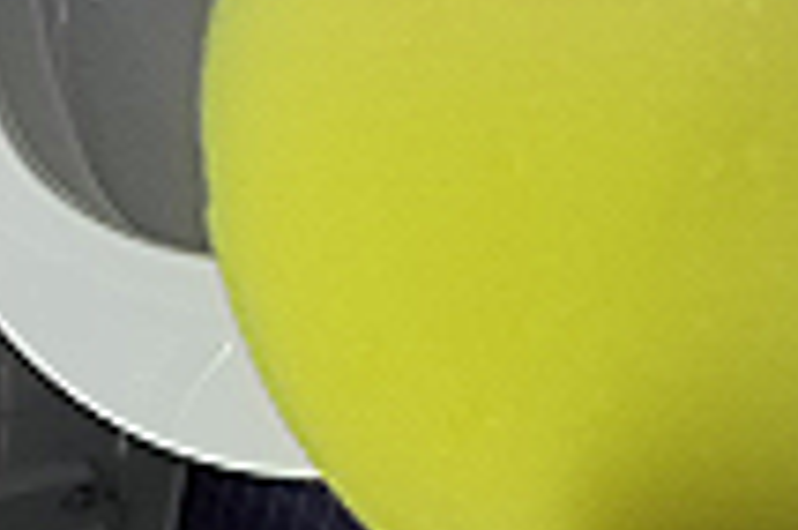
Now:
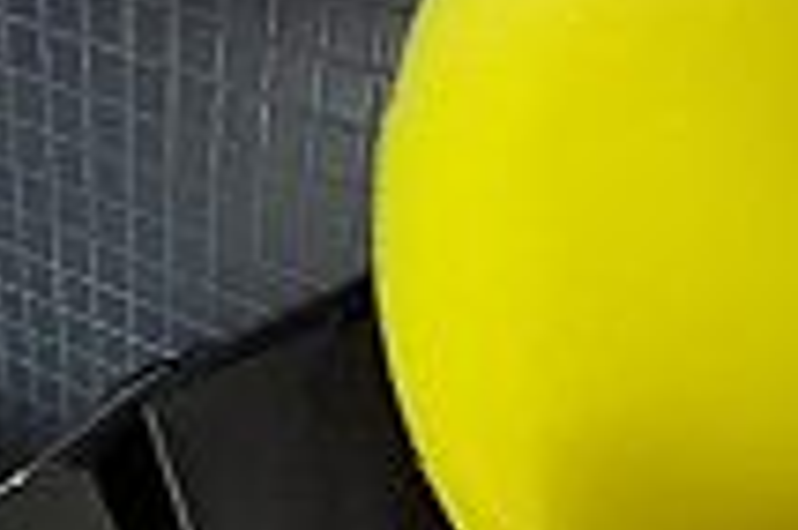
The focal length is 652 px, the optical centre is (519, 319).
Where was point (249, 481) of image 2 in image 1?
out of view
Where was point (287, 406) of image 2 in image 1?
out of view
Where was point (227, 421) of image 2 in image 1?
out of view
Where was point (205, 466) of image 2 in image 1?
out of view
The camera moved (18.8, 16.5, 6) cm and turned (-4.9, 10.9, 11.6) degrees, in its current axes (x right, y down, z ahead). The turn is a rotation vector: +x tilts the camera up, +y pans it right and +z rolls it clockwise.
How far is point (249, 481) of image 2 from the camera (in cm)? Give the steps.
Match in image 1: out of view, so can't triangulate
Depth by eye: about 41.0 cm
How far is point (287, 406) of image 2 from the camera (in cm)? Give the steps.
Match in image 1: out of view, so can't triangulate
Depth by eye: about 38.6 cm
